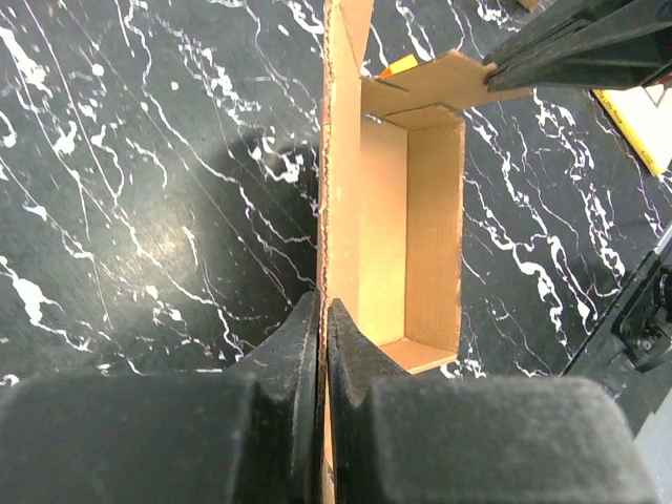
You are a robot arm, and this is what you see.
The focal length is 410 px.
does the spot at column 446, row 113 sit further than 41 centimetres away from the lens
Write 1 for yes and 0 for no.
0
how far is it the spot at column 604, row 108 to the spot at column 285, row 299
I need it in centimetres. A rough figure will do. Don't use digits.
Forty-five centimetres
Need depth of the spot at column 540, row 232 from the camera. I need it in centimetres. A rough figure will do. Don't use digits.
Forty-two centimetres
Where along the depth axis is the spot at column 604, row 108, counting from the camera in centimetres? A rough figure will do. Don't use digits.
Forty-eight centimetres
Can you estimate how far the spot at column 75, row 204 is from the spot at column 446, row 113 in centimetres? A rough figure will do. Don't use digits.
Twenty-five centimetres
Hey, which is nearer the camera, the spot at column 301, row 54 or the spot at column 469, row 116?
The spot at column 301, row 54
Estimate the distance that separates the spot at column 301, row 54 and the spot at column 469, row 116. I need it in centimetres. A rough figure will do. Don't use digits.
Seventeen centimetres
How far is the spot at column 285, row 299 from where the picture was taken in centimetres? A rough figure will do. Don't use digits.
Thirty-one centimetres
